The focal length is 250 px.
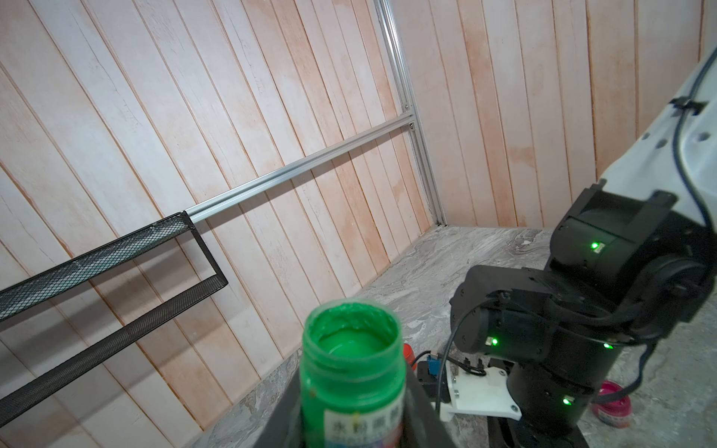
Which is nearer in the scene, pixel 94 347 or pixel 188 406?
pixel 94 347

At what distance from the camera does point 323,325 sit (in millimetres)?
74

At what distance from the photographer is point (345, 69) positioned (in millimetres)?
689

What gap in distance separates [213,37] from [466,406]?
709 mm

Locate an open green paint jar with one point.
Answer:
(351,372)

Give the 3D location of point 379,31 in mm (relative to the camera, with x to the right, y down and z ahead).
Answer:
(80, -551, 745)

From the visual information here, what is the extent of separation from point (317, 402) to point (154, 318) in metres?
0.452

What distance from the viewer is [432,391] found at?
24.8cm

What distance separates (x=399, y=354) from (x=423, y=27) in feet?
2.782

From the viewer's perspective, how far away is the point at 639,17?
0.438 metres

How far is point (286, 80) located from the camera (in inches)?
23.68

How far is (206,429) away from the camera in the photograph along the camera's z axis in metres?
0.500

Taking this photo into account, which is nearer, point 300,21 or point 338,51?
point 300,21

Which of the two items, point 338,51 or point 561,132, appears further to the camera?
point 338,51

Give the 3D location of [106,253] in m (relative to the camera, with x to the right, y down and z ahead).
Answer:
(-0.322, 0.029, 0.328)

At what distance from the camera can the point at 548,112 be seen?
57.9cm

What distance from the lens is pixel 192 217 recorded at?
47.7 cm

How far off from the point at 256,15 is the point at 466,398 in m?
0.748
